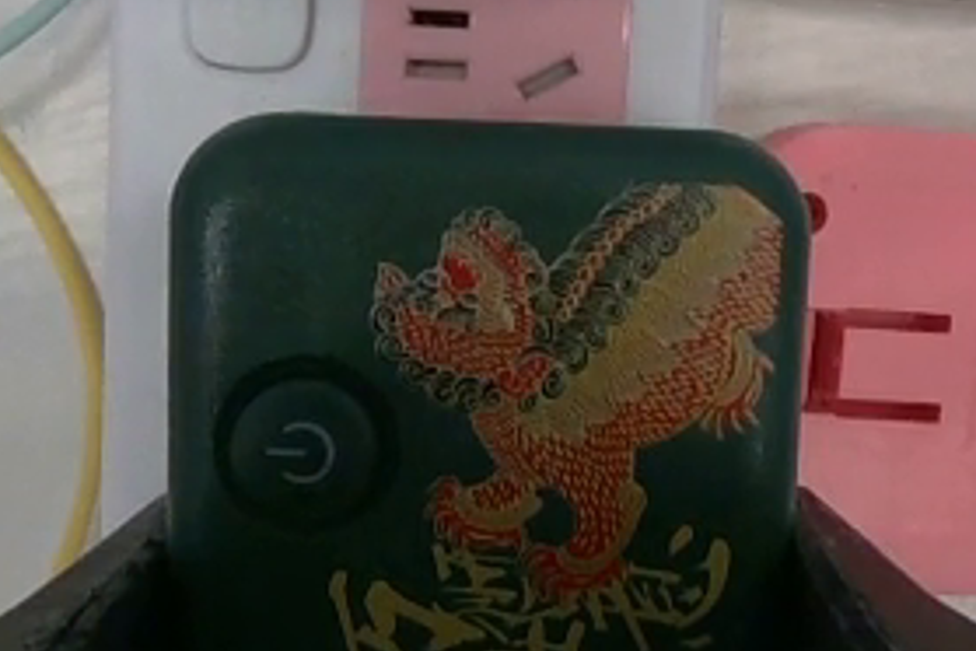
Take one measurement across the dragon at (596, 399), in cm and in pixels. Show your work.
Real size: about 2.9 cm
Endpoints: (573, 242), (622, 575)
Size in the image = sqrt((622 - 573)^2 + (575 - 242)^2) = 337 px
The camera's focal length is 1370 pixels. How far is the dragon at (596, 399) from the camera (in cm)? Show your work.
Depth = focal length * real size / size in the image = 1370 * 2.9 / 337 = 11.8 cm
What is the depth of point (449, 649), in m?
0.117
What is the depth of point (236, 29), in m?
0.170
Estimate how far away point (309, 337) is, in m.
0.115
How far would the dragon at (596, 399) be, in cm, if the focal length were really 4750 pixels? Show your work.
Depth = focal length * real size / size in the image = 4750 * 2.9 / 337 = 40.9 cm
